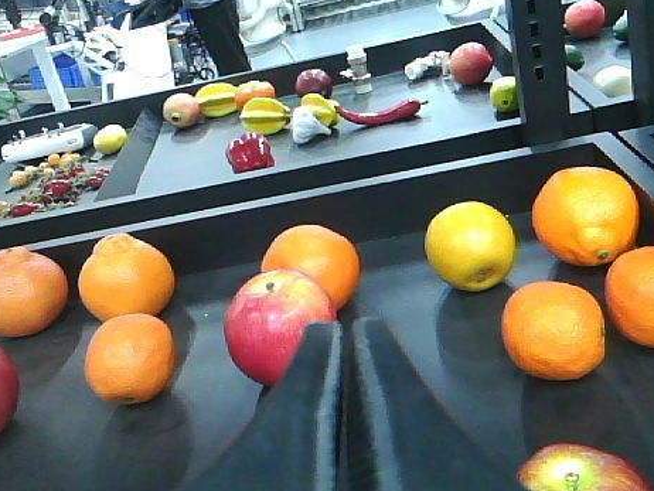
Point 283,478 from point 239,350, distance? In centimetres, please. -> 59.4 centimetres
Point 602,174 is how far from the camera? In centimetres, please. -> 63.6 centimetres
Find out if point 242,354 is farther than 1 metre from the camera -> No
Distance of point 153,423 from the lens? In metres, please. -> 0.613 metres
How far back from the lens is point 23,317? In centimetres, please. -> 78.1 centimetres
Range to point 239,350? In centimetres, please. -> 65.8 centimetres
